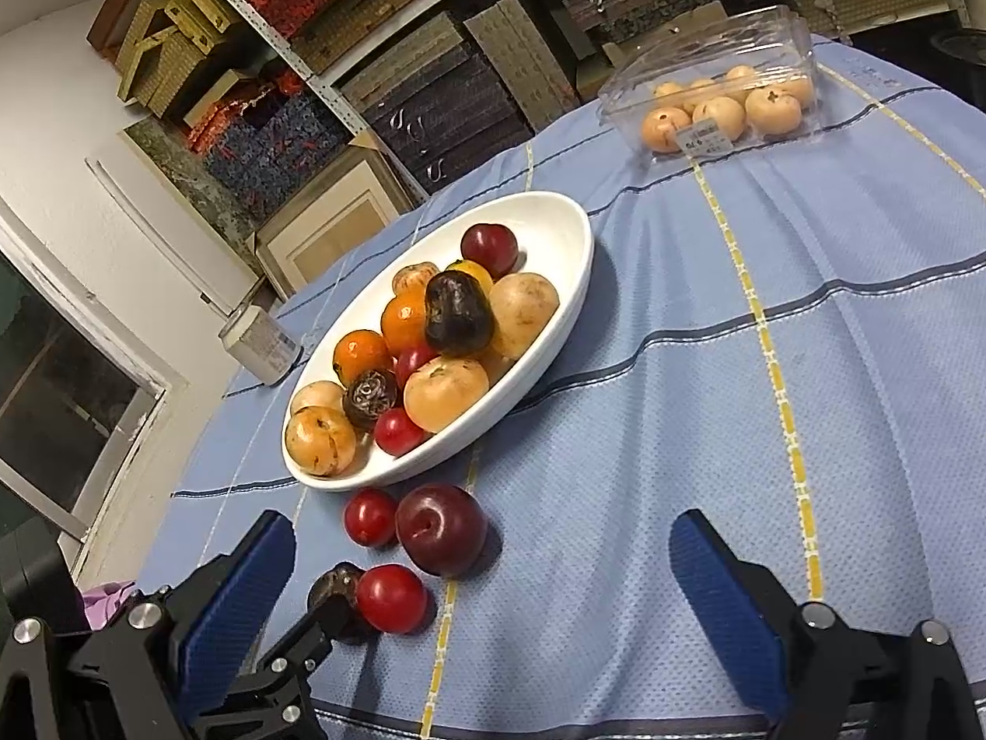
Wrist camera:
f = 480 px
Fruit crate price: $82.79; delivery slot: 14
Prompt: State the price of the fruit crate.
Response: $82.79

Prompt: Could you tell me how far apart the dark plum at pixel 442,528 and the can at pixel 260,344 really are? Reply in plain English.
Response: Close to 40.7cm.

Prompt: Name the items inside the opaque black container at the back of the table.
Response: The container is clear plastic; it holds pale round fruit.

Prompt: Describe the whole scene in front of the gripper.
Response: A white oval dish of mixed fruit sits on a blue cloth with dark and yellow lines, with a few red and dark fruits lying beside it. A clear plastic box of pale round fruit is further back, and shelves of stacked items stand in the background. Two blue-padded gripper fingers reach in from the bottom of the view.

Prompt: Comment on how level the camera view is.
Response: It is noticeably tilted.

